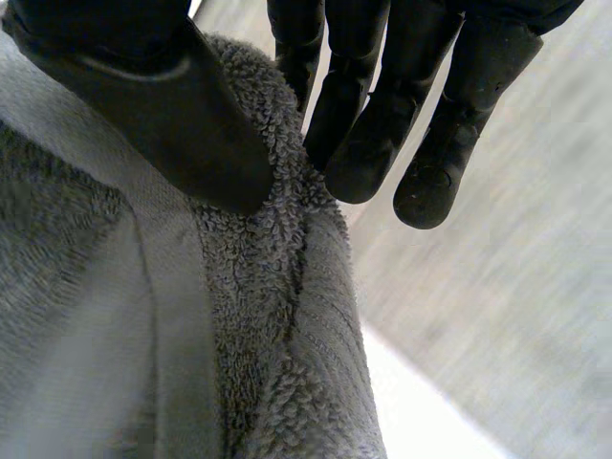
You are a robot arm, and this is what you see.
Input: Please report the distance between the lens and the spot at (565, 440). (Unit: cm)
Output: Approximately 47.6 centimetres.
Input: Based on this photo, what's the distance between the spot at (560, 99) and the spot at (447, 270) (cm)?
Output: My estimate is 27.5 centimetres.
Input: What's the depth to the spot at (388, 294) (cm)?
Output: Looks like 59.4 centimetres.
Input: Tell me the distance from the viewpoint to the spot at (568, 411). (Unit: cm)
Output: 47.6 centimetres, roughly.
